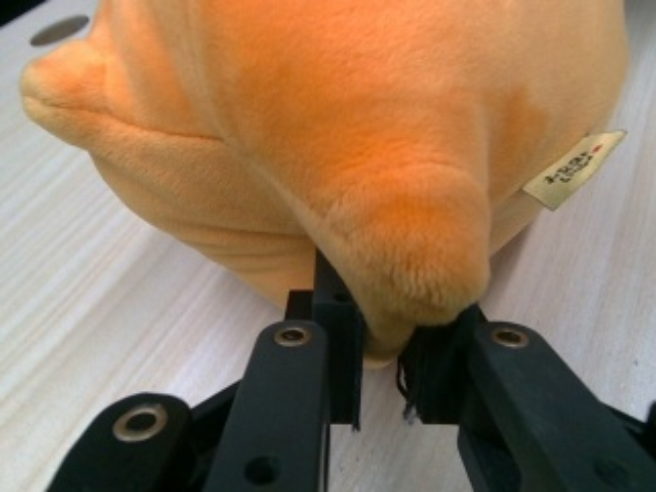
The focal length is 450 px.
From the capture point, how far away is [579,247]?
13.4cm

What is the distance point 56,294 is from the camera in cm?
17.0

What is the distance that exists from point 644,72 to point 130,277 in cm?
22.0

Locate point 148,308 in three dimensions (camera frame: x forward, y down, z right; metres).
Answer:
(0.155, 0.022, -0.062)

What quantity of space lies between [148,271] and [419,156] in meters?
0.130

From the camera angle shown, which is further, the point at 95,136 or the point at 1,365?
the point at 1,365

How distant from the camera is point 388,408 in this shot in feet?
0.382

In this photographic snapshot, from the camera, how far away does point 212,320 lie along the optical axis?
14.6 cm

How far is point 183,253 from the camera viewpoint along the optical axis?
0.169 m

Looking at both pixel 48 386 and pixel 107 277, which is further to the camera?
pixel 107 277

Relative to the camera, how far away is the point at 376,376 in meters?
0.123

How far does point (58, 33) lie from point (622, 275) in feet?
1.374

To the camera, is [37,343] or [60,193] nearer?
[37,343]

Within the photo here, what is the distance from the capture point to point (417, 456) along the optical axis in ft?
0.353

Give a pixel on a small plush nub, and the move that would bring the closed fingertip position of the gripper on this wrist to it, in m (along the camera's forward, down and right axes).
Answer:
(411, 277), offset (-0.047, -0.003, 0.000)

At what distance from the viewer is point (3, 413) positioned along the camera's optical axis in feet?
0.465

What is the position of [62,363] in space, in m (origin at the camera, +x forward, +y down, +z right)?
(0.149, 0.039, -0.088)

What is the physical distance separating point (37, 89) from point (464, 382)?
0.095 metres
